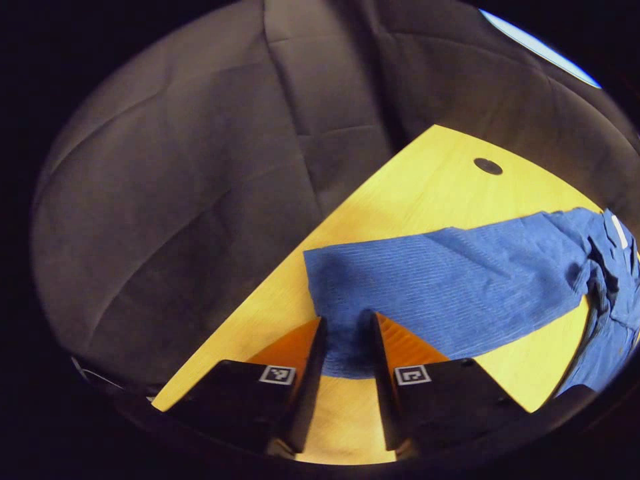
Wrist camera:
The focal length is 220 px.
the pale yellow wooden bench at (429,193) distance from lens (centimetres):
23
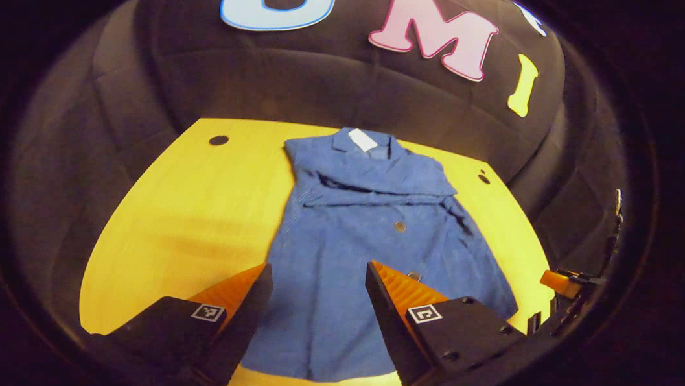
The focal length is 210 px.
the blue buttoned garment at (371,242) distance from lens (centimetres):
34
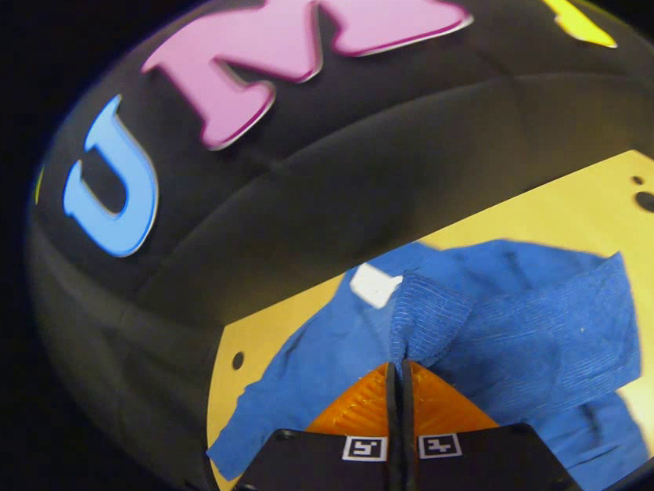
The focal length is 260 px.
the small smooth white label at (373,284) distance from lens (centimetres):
38
